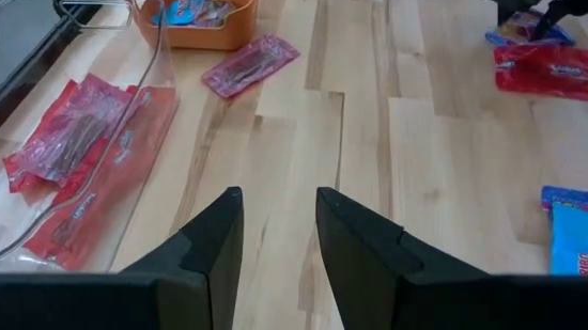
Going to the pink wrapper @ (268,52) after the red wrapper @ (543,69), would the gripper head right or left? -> left
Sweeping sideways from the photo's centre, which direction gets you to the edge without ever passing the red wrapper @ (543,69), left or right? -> left
